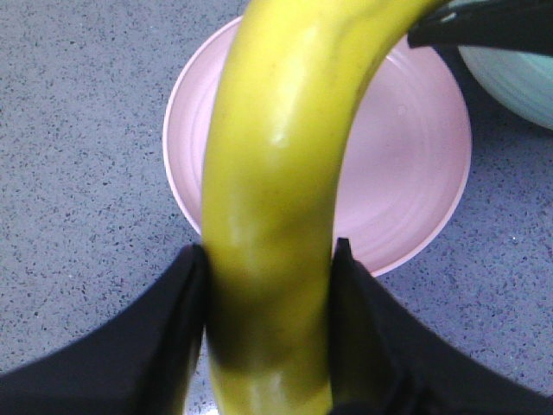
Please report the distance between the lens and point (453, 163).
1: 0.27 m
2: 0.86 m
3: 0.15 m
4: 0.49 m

1

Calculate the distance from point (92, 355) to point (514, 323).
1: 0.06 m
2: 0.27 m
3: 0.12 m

2

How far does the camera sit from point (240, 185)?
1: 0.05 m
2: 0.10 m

2

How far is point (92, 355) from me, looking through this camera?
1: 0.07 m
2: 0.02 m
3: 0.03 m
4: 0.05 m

1

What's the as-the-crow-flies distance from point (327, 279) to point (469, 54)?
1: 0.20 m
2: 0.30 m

1

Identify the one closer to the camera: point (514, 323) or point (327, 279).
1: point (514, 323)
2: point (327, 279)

2

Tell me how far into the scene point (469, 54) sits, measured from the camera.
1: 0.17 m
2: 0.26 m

2

